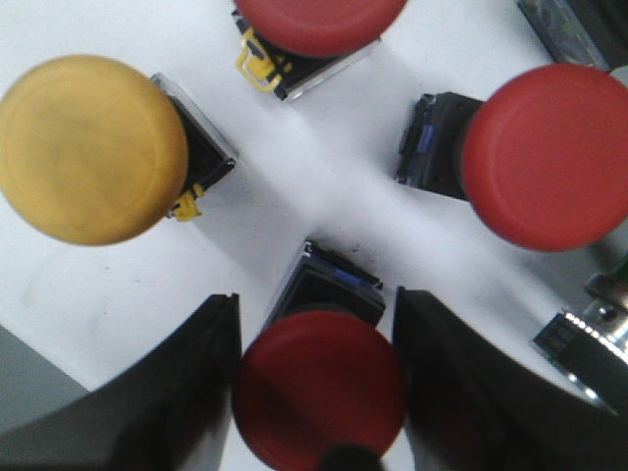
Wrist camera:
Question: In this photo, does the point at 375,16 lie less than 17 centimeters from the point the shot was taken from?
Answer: Yes

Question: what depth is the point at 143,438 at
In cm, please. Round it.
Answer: 6 centimeters

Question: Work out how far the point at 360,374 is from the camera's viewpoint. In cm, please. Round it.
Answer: 10 centimeters

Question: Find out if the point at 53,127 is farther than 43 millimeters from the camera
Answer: Yes

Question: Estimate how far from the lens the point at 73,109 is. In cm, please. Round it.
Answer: 9 centimeters

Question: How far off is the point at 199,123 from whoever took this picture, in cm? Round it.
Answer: 15 centimeters

